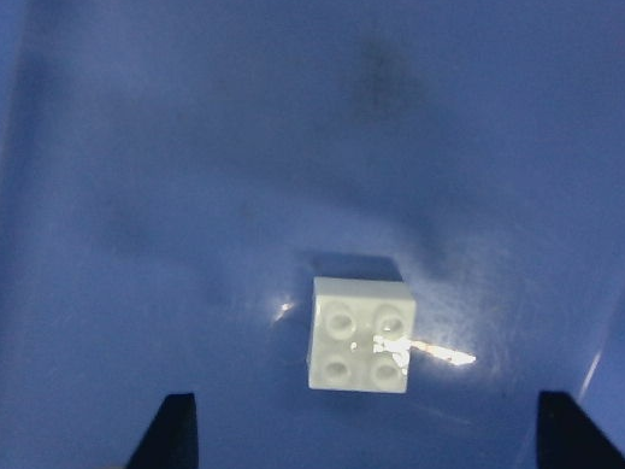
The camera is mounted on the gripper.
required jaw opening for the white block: 3.3 cm
